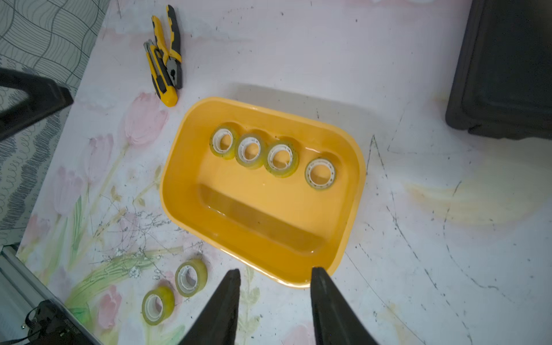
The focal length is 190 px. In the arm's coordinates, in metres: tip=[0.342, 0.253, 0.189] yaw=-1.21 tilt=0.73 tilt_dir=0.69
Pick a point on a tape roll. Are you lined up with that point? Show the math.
Tape roll: pixel (158, 303)
Where the gripper would land if it went straight down: (310, 240)
Offset right in the picture ≈ -0.248 m
Offset up in the picture ≈ -0.102 m
Picture right, in the arm's axes = (cos(yaw), sin(yaw)) = (cos(-1.21), sin(-1.21)) = (0.353, -0.936)
Picture up, in the arm's axes = (-sin(yaw), cos(yaw)) = (0.936, 0.353)
Move = offset right × picture right + offset up × picture up = -0.248 × (0.353, -0.936) + (-0.102) × (0.936, 0.353) = (-0.183, 0.196) m
New position = tip + move = (0.342, 0.253) + (-0.183, 0.196) = (0.159, 0.449) m
Distance to move = √((-0.183)² + 0.196²) = 0.268 m
Lined up (within 0.02 m)? 0.268 ≥ 0.02, so no
